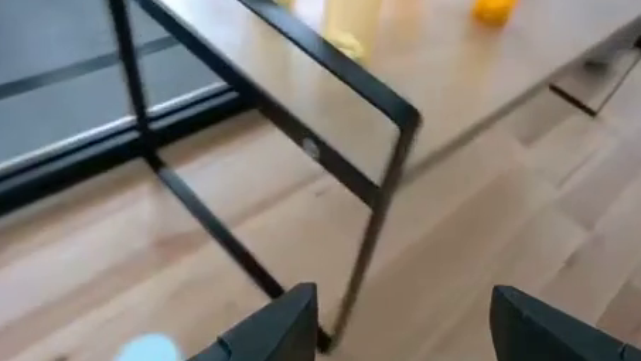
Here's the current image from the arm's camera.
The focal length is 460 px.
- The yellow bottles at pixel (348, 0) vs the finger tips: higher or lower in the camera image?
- Higher
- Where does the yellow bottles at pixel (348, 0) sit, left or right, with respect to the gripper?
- Left
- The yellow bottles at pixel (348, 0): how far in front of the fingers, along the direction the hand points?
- 11.3 cm
